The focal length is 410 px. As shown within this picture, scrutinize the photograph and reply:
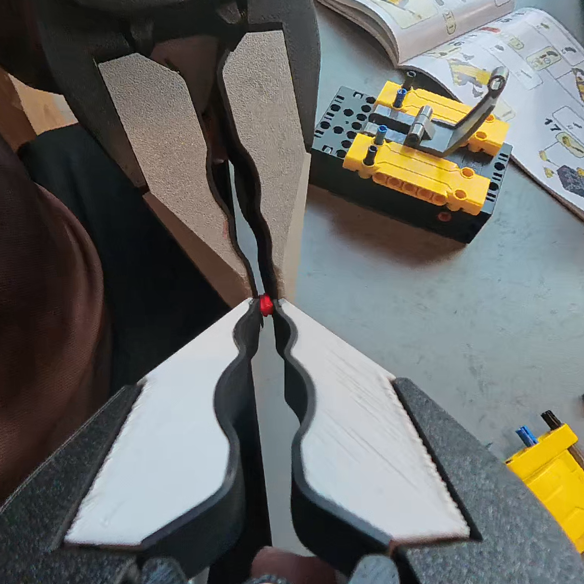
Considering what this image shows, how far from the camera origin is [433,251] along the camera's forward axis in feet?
0.787

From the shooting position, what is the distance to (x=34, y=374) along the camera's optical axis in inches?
7.42

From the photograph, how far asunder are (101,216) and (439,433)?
1.079 ft

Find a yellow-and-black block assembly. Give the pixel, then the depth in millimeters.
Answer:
(417, 159), 228 millimeters

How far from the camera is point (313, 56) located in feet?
0.519

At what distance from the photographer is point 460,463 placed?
7.4cm

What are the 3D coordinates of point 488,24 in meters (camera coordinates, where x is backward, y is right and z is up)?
(-0.351, 0.148, 0.199)

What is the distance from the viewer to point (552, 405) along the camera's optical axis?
0.198 metres

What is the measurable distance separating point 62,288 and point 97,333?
0.034m

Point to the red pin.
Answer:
[264,304]

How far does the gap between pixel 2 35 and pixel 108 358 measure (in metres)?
0.198

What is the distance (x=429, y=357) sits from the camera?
0.673 feet

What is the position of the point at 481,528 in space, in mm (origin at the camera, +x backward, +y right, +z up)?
(-63, 30, -38)

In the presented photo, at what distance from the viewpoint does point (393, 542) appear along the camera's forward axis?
60 mm

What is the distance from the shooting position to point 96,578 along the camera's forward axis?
2.04 inches
